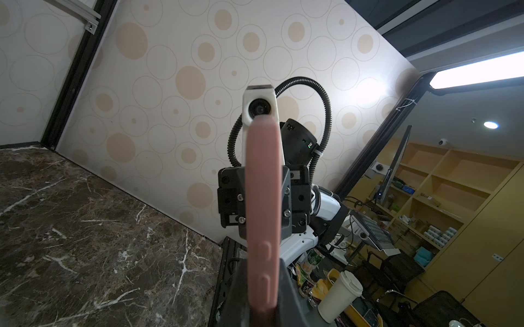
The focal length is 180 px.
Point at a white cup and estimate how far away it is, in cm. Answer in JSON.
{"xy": [346, 288], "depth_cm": 68.5}
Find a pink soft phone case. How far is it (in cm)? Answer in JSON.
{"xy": [262, 147], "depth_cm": 5.7}
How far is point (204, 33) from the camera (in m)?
0.623
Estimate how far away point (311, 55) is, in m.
0.651
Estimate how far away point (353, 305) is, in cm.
104.4
